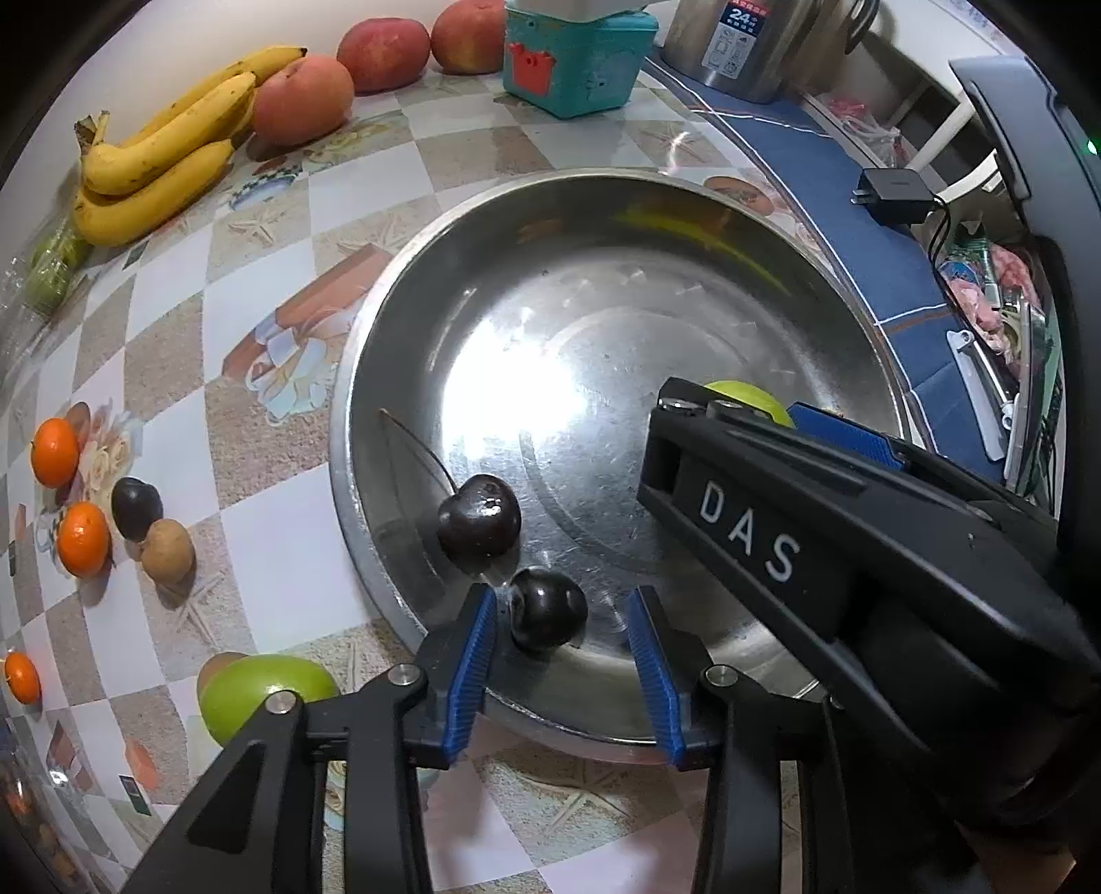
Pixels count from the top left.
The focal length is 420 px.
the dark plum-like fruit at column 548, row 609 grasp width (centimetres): 2.4
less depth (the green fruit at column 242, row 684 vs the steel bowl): green fruit
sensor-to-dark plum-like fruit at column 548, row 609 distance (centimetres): 12.3
